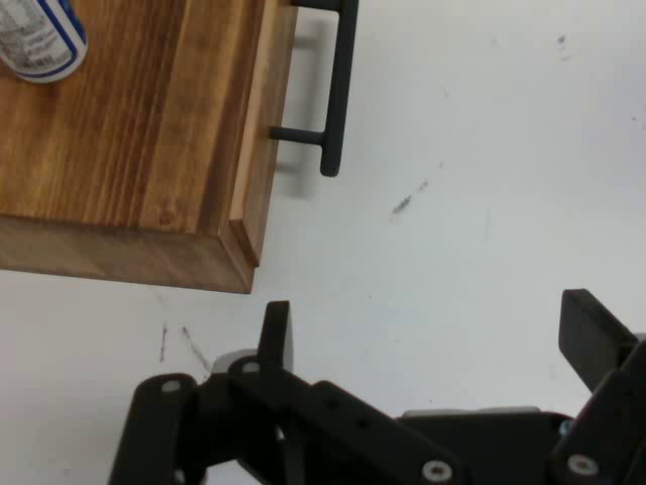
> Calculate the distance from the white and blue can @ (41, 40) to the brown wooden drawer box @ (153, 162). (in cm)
9.2 cm
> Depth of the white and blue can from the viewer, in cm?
35.6 cm
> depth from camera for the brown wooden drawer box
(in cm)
37.2 cm
